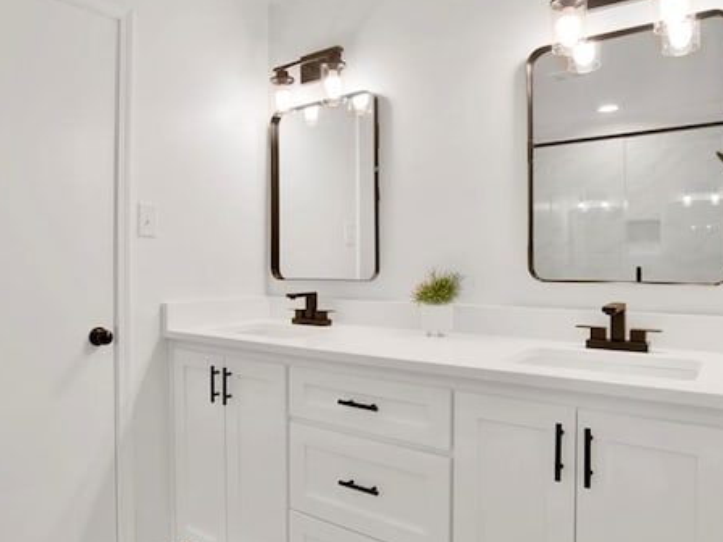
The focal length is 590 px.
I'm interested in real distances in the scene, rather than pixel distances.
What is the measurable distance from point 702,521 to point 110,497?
177 centimetres

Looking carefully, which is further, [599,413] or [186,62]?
[186,62]

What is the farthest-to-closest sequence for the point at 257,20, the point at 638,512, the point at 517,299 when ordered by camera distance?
the point at 257,20
the point at 517,299
the point at 638,512

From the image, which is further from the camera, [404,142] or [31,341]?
[404,142]

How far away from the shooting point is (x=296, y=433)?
1807mm

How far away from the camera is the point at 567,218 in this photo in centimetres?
195

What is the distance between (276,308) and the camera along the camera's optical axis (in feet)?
8.50

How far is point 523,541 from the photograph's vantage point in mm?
1420

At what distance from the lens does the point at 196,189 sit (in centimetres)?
230

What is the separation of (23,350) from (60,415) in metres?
0.26

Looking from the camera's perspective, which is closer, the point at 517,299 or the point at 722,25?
the point at 722,25

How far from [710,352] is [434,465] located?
849 mm

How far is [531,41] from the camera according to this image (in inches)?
79.5

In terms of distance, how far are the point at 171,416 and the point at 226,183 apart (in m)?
0.97

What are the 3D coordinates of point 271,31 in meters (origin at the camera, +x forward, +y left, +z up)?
(2.66, 0.41, 1.09)

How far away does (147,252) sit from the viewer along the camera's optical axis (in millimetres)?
2118

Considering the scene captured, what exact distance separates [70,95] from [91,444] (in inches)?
46.4

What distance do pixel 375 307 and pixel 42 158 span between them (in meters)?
1.30

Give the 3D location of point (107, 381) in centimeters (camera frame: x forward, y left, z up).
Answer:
(200, 89, -39)

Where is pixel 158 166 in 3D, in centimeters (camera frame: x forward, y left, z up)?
(216, 76, 39)

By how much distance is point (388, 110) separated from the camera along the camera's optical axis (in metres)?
2.34

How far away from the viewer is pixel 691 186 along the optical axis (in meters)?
1.77

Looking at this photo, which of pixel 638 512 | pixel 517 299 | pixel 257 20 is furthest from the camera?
pixel 257 20
